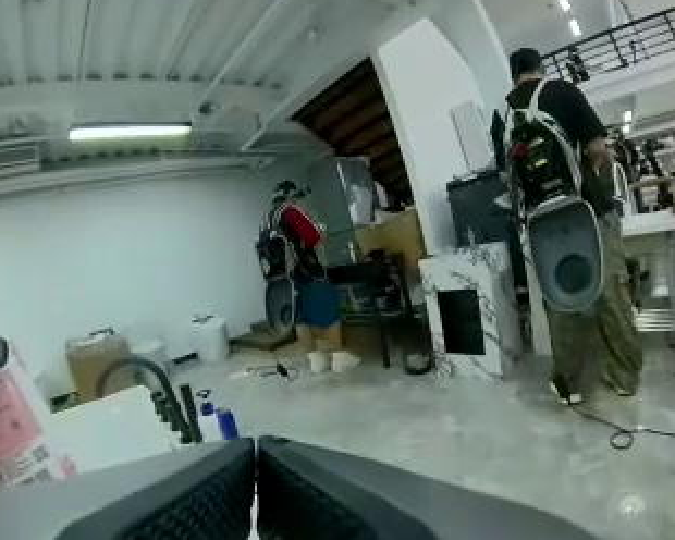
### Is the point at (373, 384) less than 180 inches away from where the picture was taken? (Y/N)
Y

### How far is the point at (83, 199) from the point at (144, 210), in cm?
78.9 centimeters

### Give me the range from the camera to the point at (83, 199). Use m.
3.173 meters

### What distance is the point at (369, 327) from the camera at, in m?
3.326 meters

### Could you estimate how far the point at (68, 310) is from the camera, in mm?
2939 millimeters

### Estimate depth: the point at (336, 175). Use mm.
3541 millimeters

